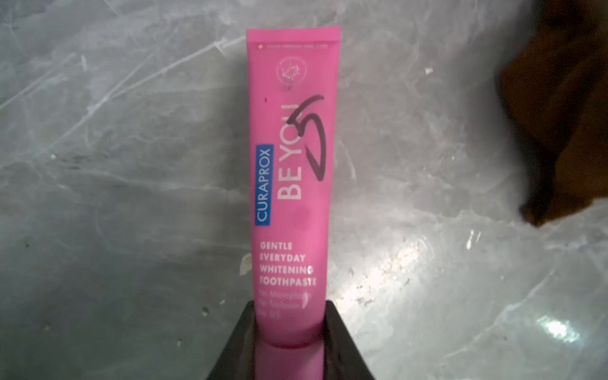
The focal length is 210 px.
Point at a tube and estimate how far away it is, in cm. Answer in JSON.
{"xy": [288, 165], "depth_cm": 8.2}
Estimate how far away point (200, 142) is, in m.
0.139
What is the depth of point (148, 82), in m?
0.142
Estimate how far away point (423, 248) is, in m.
0.140
